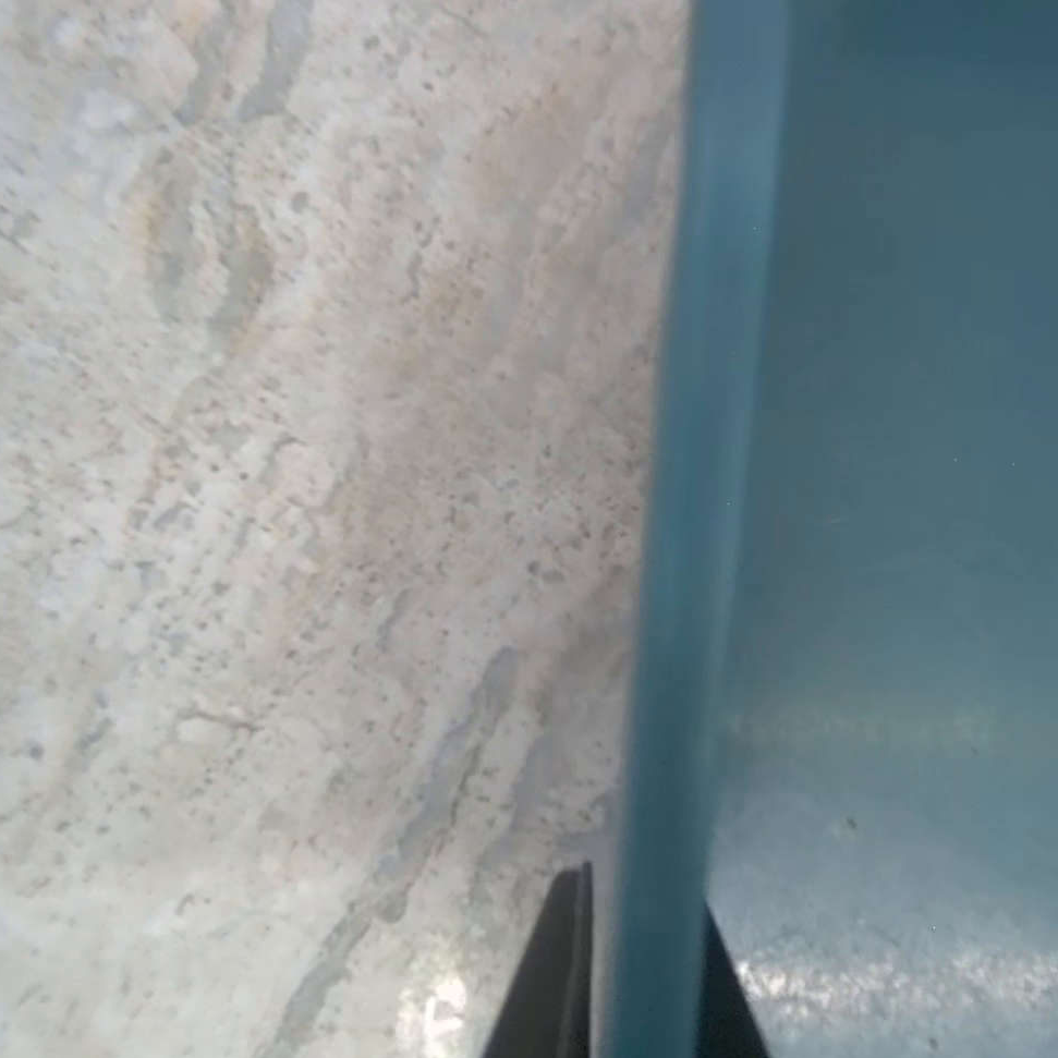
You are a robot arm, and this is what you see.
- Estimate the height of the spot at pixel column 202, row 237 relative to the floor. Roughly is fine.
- It's 0 centimetres up.
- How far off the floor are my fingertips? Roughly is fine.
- The drop is 2 centimetres.
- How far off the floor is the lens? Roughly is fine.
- It's 11 centimetres up.
